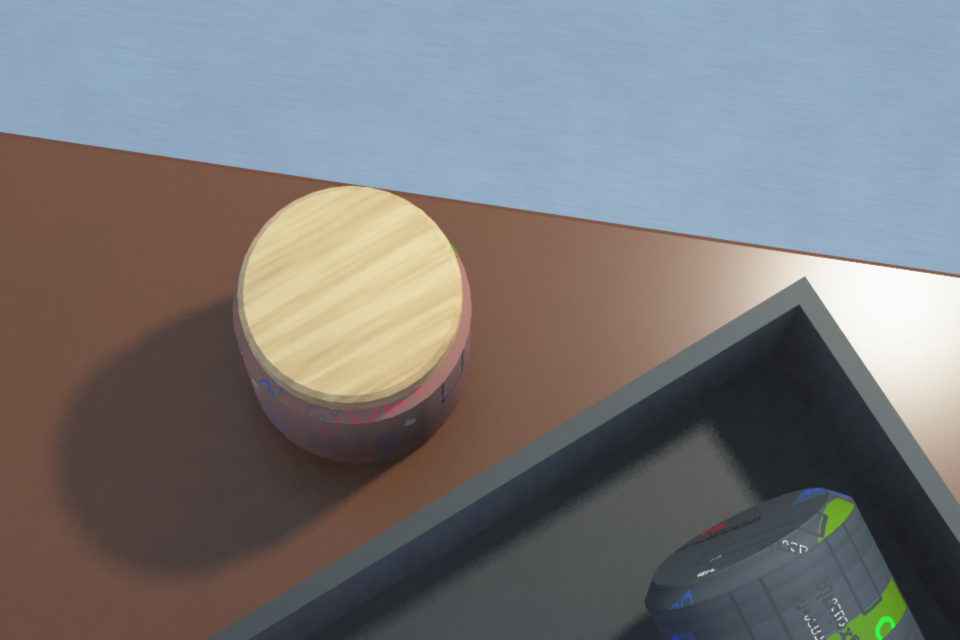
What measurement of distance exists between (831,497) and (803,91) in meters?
0.949

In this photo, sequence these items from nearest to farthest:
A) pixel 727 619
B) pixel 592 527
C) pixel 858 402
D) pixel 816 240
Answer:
pixel 727 619
pixel 858 402
pixel 592 527
pixel 816 240

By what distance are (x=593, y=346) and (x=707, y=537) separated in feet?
0.340

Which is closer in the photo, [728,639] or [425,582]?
[728,639]

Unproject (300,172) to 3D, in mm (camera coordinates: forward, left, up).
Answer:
(1648, 127, 104)

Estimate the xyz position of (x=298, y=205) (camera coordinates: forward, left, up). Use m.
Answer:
(0.770, 0.060, 0.038)

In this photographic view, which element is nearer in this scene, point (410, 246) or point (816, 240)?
point (410, 246)

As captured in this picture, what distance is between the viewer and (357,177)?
1.648 m

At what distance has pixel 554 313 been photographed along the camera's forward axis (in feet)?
2.822

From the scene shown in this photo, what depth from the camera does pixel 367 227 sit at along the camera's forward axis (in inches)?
30.26

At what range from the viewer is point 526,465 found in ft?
2.525

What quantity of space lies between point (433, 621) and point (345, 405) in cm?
10.8

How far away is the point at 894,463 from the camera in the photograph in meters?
0.784

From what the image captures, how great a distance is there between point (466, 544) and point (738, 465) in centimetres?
10.3

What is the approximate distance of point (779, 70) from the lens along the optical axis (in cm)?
167.2

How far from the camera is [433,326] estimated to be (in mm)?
761

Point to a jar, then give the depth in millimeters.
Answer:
[354,323], 760 millimeters

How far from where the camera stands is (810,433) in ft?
2.780
